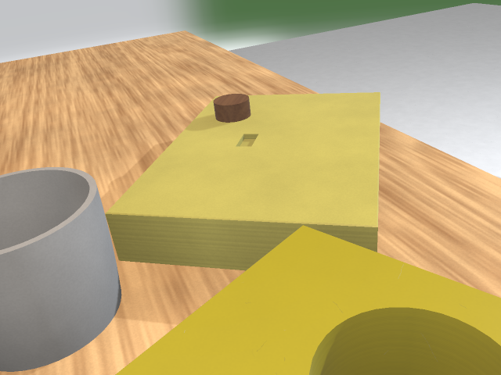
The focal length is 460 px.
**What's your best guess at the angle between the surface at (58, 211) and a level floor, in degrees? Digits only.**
88

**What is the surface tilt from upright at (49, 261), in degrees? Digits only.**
1

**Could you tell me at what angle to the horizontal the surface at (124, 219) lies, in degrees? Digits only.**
89

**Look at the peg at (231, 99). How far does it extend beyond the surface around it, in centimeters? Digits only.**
1

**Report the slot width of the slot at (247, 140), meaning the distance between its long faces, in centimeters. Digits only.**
1

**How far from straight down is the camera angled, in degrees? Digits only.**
62

